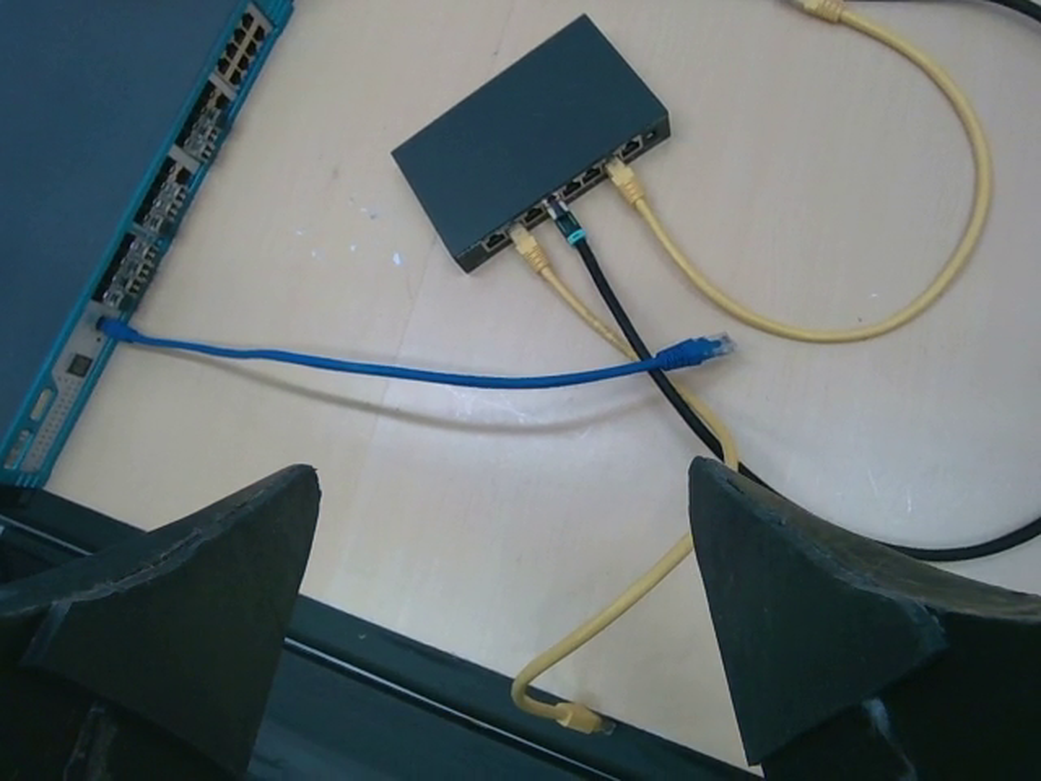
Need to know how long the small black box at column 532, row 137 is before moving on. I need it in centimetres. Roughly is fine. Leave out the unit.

15

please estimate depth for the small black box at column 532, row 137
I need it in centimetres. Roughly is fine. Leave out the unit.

40

